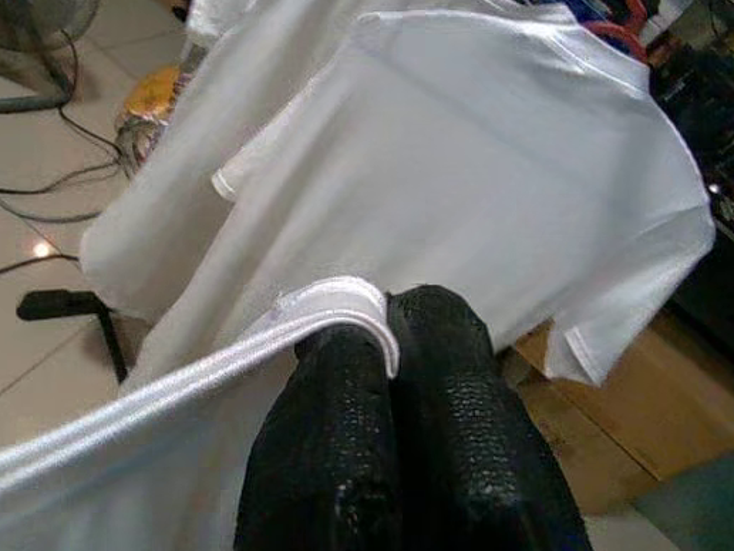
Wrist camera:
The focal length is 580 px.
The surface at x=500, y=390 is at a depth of 7.0cm.
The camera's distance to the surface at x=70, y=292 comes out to 93.6cm.
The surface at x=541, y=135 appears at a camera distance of 46.5cm.
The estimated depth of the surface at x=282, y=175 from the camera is 53.0cm.
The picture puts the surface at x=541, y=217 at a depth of 49.9cm.
